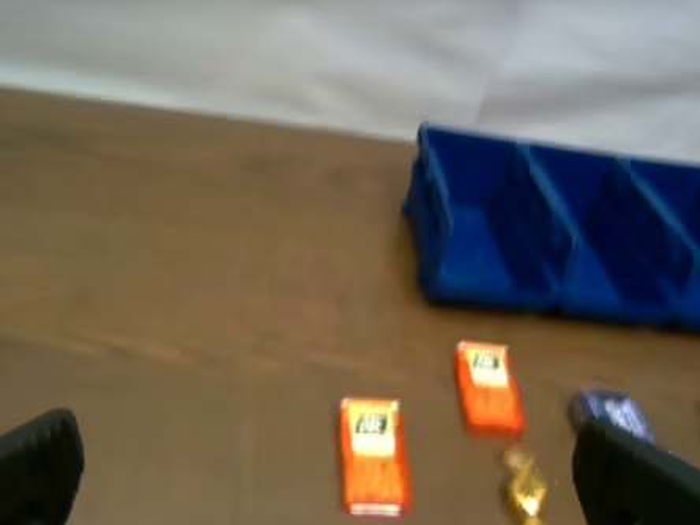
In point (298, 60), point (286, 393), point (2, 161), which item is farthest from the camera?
point (298, 60)

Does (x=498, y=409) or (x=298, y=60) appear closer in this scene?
(x=498, y=409)

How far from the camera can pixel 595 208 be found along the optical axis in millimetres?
513

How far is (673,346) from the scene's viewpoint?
1.425 feet

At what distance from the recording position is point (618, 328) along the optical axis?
1.438 feet

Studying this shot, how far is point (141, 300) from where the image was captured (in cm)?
36.6

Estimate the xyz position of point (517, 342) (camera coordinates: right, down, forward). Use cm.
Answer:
(12.9, 6.2, 40.4)

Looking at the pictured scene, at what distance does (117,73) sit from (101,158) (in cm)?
12.6

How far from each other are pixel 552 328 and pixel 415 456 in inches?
6.94

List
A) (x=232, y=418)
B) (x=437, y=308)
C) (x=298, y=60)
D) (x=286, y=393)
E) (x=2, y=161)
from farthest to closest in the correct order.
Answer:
(x=298, y=60) → (x=2, y=161) → (x=437, y=308) → (x=286, y=393) → (x=232, y=418)

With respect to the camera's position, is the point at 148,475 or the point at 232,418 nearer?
the point at 148,475

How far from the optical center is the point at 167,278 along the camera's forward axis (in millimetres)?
387

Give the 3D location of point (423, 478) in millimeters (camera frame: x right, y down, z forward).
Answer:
(43, 127, 306)

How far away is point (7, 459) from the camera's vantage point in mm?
76

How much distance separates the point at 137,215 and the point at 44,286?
0.104 meters

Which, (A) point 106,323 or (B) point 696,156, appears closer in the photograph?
(A) point 106,323

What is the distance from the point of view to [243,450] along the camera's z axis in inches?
11.66

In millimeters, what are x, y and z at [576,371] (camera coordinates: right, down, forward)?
(168, 81, 393)

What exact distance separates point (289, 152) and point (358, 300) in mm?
229

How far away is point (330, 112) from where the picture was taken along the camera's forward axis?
1.931 ft

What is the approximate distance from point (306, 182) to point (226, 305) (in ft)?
0.625

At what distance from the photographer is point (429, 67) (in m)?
0.557

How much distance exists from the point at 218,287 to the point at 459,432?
0.202 meters
